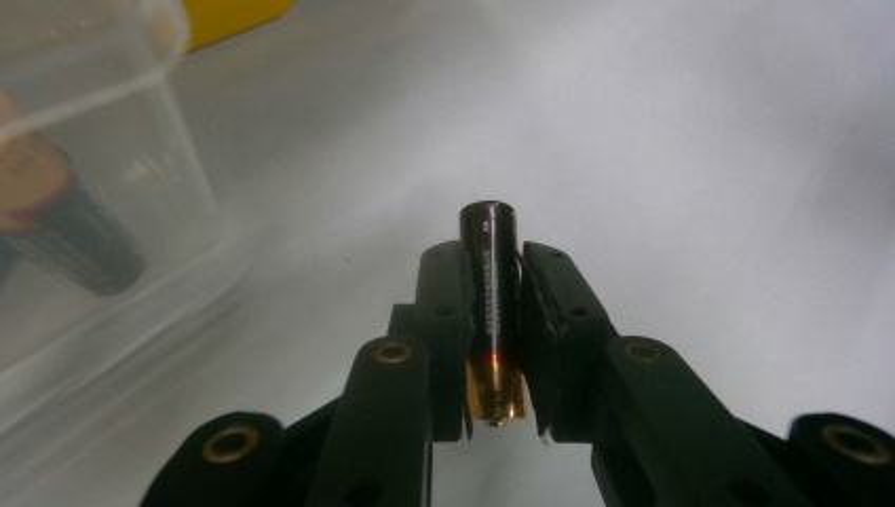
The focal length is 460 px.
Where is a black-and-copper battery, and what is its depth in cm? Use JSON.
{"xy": [494, 383], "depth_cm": 9.2}
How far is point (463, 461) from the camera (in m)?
0.123
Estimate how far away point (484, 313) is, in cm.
9.6
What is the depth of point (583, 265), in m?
0.156
